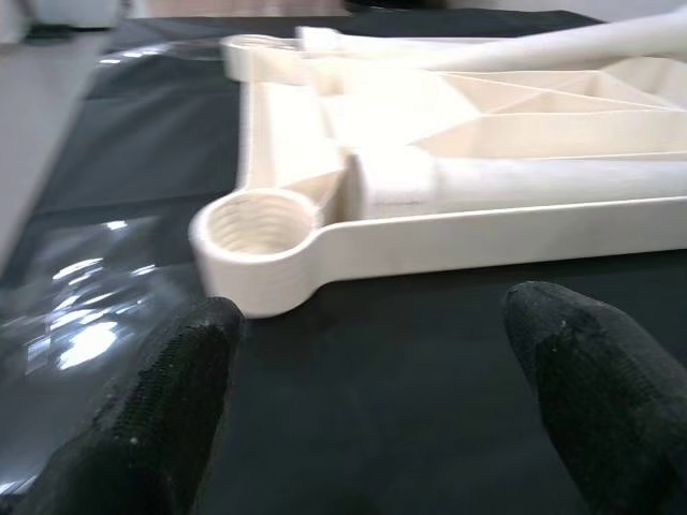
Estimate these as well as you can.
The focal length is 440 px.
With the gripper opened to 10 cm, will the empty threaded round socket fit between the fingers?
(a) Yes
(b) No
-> (a) Yes
